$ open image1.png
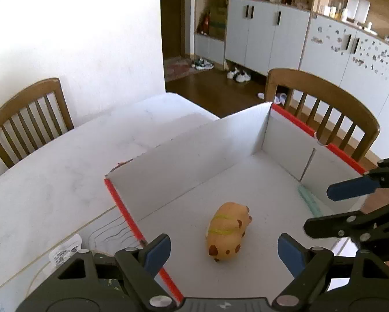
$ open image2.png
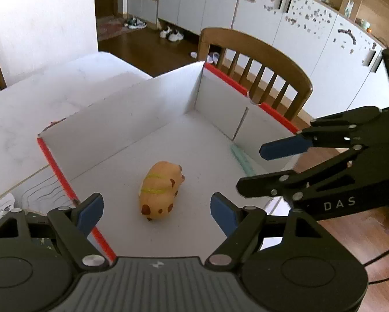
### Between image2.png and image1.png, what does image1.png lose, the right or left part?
right

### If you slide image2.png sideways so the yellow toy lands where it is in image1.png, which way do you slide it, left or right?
right

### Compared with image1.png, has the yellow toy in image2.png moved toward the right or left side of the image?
left

